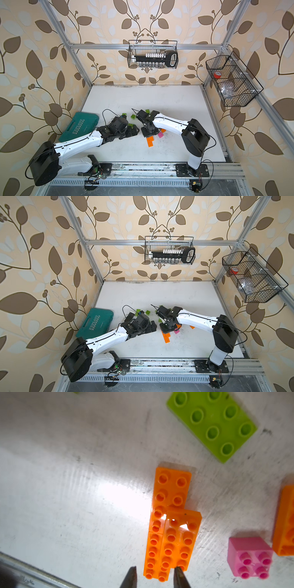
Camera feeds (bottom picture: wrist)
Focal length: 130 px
* **range to the joined orange bricks at (171, 533) from gripper tips:** 37 mm.
